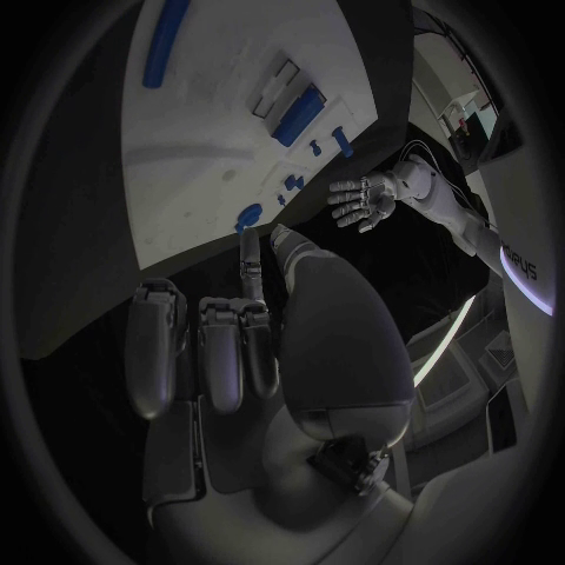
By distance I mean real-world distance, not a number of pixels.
Could you work out the distance between point [159, 224] and point [307, 220]? Round it. 70 centimeters.
Could you check which is nearer to the camera, point [271, 145] or point [185, 174]? Point [185, 174].
If you measured from the camera, would point [247, 125] or point [159, 224] be closer? Point [247, 125].
Say how far point [185, 174] is from point [247, 125]. Round it. 8 centimeters.
what is distance of point [271, 104] to the camera
Round it. 12 centimeters.
Give the depth of point [307, 220] relative to the camera. Round it. 78 centimeters.
What distance is there between point [271, 104] and point [271, 145]? Round it. 7 centimeters.
